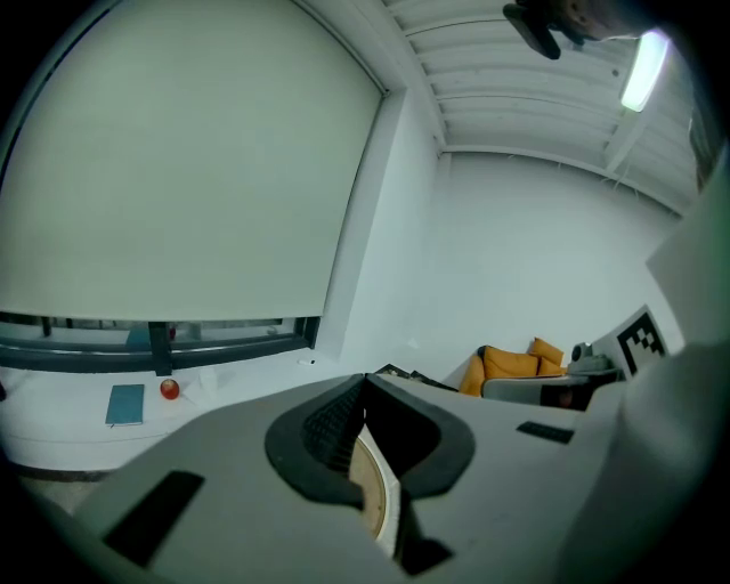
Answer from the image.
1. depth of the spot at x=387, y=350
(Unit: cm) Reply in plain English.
The spot at x=387, y=350 sits 167.9 cm from the camera.
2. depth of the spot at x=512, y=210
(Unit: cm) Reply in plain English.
The spot at x=512, y=210 sits 132.1 cm from the camera.
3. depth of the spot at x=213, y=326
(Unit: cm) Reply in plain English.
The spot at x=213, y=326 sits 91.1 cm from the camera.
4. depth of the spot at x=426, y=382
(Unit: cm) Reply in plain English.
The spot at x=426, y=382 sits 172.7 cm from the camera.
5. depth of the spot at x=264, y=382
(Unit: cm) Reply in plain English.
The spot at x=264, y=382 sits 72.0 cm from the camera.
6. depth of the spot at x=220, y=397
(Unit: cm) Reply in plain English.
The spot at x=220, y=397 sits 52.1 cm from the camera.
